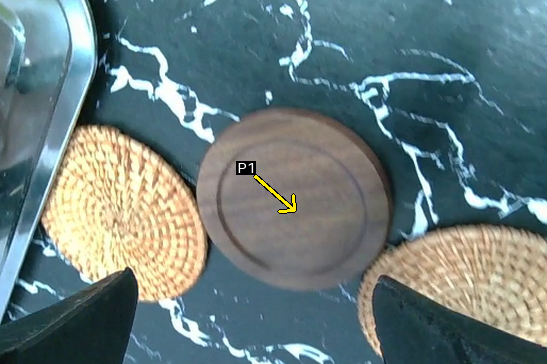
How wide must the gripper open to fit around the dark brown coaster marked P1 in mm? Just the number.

87

